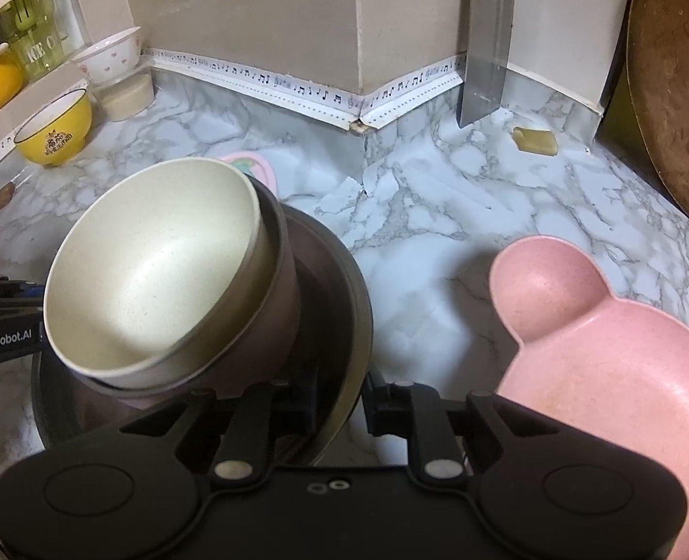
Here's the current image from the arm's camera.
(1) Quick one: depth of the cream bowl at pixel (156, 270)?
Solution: 165 mm, roughly.
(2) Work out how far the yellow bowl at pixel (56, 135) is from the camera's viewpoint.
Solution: Its depth is about 321 mm.
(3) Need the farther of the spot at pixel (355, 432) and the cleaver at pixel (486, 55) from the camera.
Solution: the cleaver at pixel (486, 55)
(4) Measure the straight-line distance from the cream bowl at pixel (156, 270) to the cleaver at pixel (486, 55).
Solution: ~362 mm
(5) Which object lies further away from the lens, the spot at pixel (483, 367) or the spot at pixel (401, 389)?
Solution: The more distant is the spot at pixel (483, 367).
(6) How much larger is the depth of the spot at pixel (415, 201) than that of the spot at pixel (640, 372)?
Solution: 131 mm farther.
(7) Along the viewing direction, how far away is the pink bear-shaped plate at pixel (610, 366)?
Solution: That's 158 mm.
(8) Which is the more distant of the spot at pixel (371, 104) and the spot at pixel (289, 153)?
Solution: The spot at pixel (289, 153) is farther.
